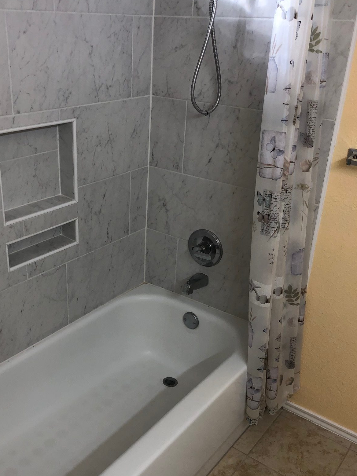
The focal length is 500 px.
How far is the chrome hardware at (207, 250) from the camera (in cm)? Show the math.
Edges: (205, 229), (205, 266)
True size ≈ 16.5 cm
Apparent size = 266 - 229 = 37 px
Depth = focal length × true size / apparent size = 500 × 16.5 / 37 = 223.0 cm
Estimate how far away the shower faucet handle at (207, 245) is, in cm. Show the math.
Edges: (205, 229), (205, 266)
True size ≈ 16.5 cm
Apparent size = 266 - 229 = 37 px
Depth = focal length × true size / apparent size = 500 × 16.5 / 37 = 223.0 cm
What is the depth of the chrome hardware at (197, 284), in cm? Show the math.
Edges: (182, 291), (208, 277)
True size ≈ 13.3 cm
Apparent size = √((208 - 182)² + (291 - 277)²) = 30 px
Depth = focal length × true size / apparent size = 500 × 13.3 / 30 = 221.7 cm
